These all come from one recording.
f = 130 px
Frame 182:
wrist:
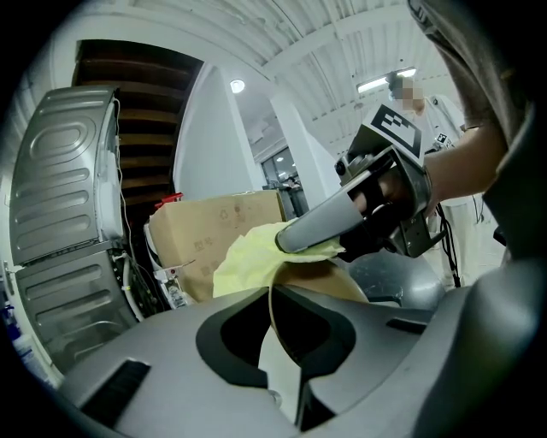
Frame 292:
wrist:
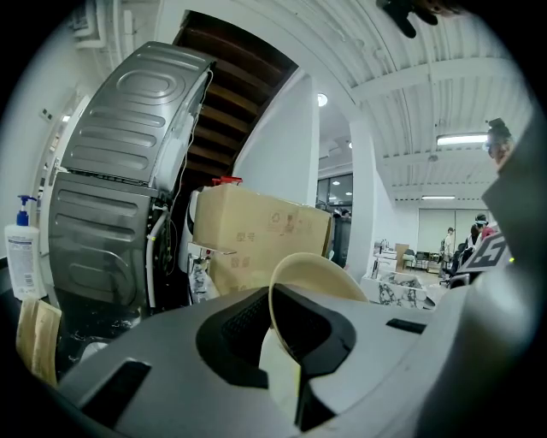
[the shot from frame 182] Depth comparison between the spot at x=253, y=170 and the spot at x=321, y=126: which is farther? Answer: spot at x=321, y=126
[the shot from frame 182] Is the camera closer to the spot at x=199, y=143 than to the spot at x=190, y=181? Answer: yes
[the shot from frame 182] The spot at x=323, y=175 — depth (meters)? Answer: 1.4
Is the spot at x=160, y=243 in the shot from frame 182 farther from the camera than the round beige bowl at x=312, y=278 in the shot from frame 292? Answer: yes
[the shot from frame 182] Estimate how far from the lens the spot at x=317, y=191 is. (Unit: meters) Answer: 1.4
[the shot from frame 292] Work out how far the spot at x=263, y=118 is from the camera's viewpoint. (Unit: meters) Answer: 1.4
